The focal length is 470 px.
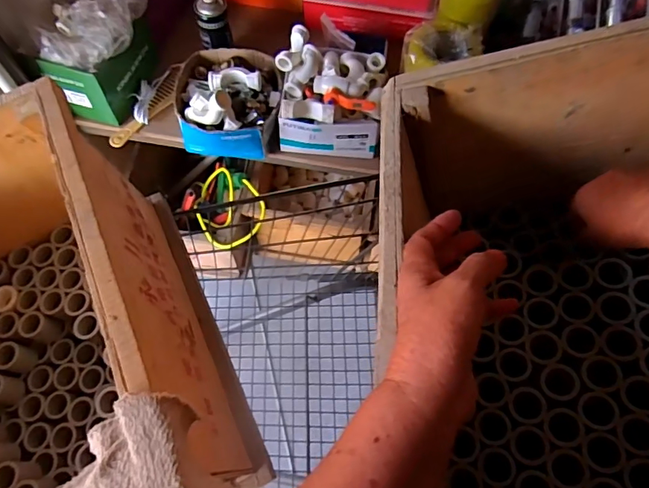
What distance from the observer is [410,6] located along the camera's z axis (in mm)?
1120

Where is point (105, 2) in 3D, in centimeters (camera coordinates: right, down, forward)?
(-40.8, -45.0, 86.9)

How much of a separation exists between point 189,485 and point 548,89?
1.323 feet

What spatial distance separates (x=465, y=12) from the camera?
92.1cm

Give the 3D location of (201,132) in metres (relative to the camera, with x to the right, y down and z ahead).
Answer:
(-0.237, -0.214, 0.895)

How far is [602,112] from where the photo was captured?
1.360ft

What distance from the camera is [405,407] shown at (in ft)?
0.760

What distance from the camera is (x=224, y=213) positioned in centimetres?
120.7

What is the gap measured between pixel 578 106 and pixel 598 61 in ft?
0.164

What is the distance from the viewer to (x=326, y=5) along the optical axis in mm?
1109

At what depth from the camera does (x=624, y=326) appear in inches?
16.66

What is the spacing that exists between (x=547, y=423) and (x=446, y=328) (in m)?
0.239

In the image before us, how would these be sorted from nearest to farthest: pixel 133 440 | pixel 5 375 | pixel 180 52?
pixel 133 440
pixel 5 375
pixel 180 52

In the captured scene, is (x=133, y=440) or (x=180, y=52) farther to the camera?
(x=180, y=52)

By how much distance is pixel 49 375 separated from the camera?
582 mm

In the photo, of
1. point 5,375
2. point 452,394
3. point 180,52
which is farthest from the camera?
point 180,52

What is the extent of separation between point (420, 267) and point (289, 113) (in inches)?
26.11

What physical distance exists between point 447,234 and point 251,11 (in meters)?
1.002

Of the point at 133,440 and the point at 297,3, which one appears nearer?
the point at 133,440

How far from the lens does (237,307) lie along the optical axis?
946mm

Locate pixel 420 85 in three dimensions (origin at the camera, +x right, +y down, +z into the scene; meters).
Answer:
(0.081, -0.134, 0.395)

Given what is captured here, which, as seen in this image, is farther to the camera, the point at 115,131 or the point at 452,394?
the point at 115,131

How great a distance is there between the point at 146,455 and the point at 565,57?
0.414 metres
